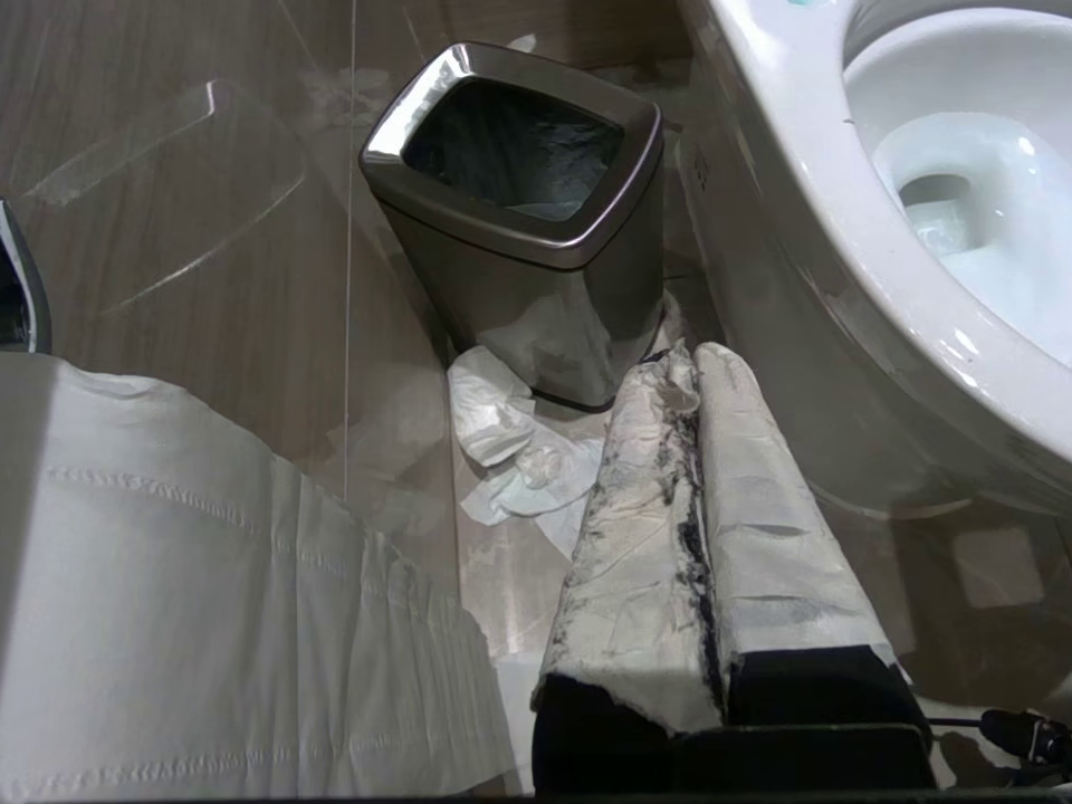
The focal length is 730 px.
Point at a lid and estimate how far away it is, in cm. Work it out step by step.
Position in the image: (509, 154)
Edges: (394, 100), (635, 204)
Apparent size = sqrt((635 - 394)^2 + (204 - 100)^2) = 262 px
Actual size: about 23.3 cm
Distance = focal length * actual size / apparent size = 730 * 23.3 / 262 = 64.9 cm
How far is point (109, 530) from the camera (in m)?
0.133
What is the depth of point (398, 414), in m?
0.663
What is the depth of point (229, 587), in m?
0.163
